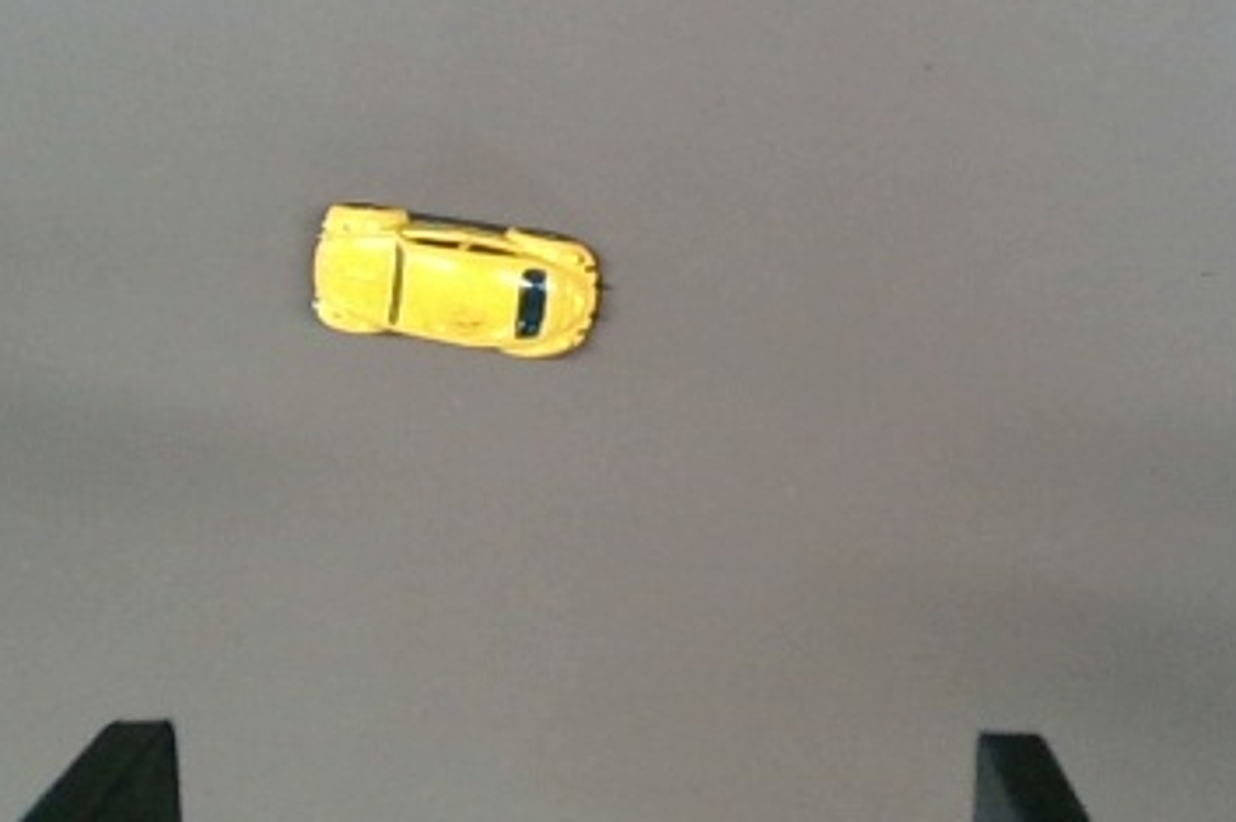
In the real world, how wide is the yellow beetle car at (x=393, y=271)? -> about 46 mm
